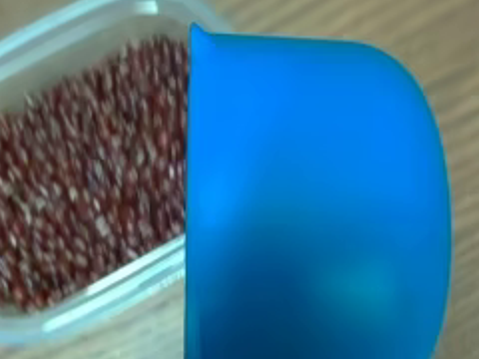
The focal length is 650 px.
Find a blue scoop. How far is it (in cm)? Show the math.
Pixel: (320, 196)
Opposite edges: (186, 221), (449, 226)
Apparent size = sqrt((449 - 186)^2 + (226 - 221)^2) = 263 px
True size ≈ 4.3 cm
Depth = focal length * true size / apparent size = 650 * 4.3 / 263 = 10.6 cm
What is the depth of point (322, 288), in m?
0.10
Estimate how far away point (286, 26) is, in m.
0.34
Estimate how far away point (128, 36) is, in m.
0.29
